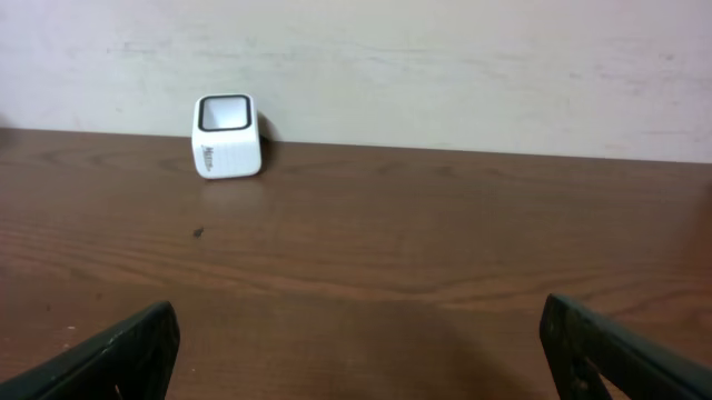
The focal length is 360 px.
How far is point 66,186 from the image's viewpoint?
471mm

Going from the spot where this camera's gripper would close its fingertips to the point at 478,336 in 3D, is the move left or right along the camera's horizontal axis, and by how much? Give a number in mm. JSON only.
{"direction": "right", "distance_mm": 101}

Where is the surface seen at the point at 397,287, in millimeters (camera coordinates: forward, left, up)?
(331, -41, -81)

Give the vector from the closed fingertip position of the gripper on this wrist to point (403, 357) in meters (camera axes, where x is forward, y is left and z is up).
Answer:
(0.174, -0.038, -0.084)

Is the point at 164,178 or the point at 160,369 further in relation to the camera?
the point at 164,178

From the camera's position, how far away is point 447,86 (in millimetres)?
535

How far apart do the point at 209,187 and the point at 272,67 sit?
0.679ft

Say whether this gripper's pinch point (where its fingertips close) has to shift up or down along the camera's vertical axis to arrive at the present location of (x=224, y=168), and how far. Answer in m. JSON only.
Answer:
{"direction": "up", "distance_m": 0.075}

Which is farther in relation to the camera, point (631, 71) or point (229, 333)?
point (631, 71)

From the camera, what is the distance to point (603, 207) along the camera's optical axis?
17.93 inches

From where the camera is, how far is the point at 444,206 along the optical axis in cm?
44.9

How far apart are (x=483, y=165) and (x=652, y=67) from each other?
0.260 meters

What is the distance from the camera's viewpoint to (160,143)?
591 mm

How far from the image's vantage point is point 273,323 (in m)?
0.293

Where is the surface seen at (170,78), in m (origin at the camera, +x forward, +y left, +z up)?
(0.567, 0.288, 0.190)

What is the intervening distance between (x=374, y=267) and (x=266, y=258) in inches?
4.24

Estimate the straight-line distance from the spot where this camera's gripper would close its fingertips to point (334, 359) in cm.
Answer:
19.2

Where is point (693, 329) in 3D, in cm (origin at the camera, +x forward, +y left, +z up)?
(29.8, -28.3, -10.9)

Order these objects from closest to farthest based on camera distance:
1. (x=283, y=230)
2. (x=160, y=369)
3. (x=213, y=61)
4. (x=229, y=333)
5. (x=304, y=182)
(x=160, y=369), (x=229, y=333), (x=283, y=230), (x=304, y=182), (x=213, y=61)

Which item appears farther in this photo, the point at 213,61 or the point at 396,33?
the point at 213,61

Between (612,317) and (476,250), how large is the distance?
12.6cm

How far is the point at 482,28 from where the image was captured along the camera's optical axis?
0.491m

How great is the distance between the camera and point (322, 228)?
1.323 ft

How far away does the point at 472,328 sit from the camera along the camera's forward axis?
11.51 inches

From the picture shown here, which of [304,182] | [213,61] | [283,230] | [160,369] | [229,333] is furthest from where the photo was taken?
[213,61]

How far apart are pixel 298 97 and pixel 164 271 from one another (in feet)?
1.093

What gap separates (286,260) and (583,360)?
303 mm
